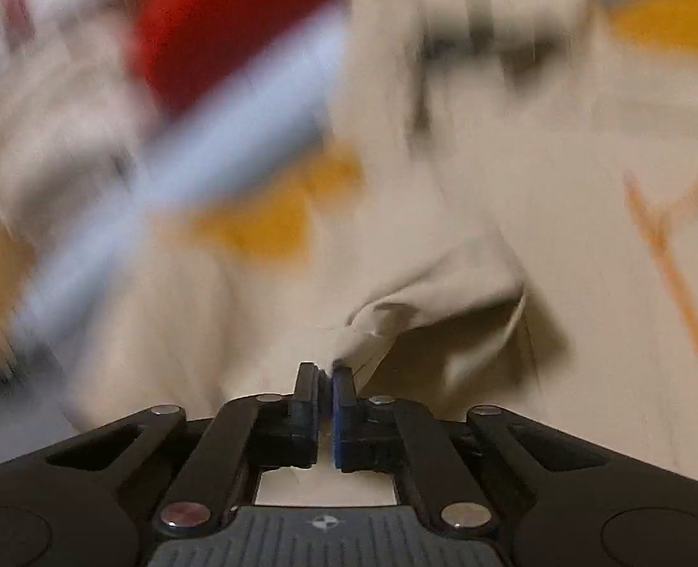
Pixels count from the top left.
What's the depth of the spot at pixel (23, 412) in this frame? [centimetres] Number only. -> 64.9
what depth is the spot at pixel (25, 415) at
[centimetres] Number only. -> 64.1
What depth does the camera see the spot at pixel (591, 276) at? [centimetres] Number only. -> 22.0
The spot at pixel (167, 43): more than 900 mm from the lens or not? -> no
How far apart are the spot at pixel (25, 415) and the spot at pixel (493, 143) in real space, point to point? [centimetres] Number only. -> 78.8
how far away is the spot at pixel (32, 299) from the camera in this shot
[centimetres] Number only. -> 86.7
